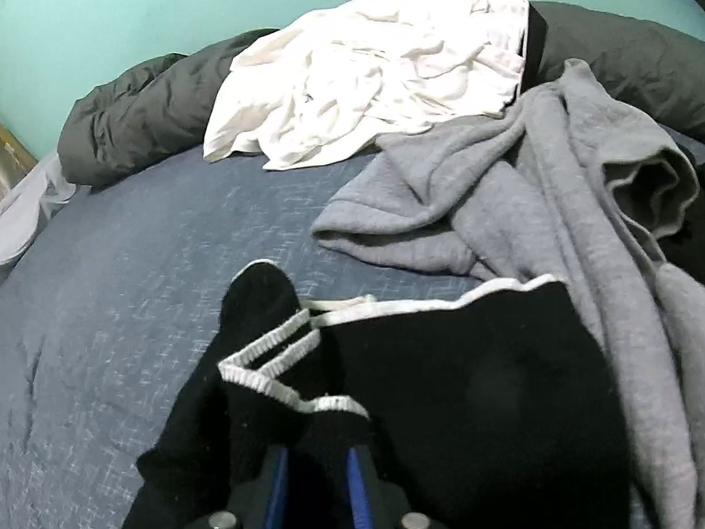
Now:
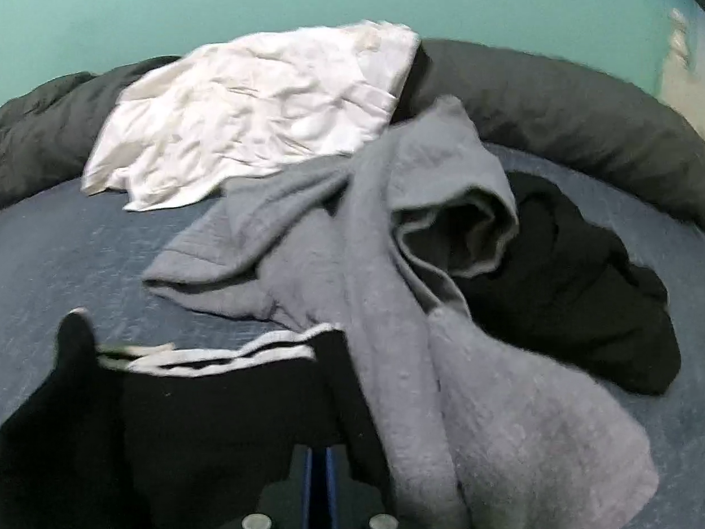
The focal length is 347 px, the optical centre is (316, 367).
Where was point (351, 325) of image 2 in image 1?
[573, 280]
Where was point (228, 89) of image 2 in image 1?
[353, 50]
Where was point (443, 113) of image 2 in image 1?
[576, 74]
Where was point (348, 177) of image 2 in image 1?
[523, 132]
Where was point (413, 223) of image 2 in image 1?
[617, 178]
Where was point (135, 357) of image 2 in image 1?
[325, 310]
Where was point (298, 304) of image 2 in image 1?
[507, 257]
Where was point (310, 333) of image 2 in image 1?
[535, 284]
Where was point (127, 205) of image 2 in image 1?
[265, 165]
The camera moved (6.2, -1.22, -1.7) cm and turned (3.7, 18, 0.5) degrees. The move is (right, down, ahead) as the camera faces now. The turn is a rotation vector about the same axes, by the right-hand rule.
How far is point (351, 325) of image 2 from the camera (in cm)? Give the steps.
Match in image 1: (573, 280)
Lens distortion: too large to triangulate
Depth ≈ 18.8 cm
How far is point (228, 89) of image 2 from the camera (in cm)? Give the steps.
Match in image 1: (353, 50)
Lens distortion: too large to triangulate
Depth ≈ 35.4 cm
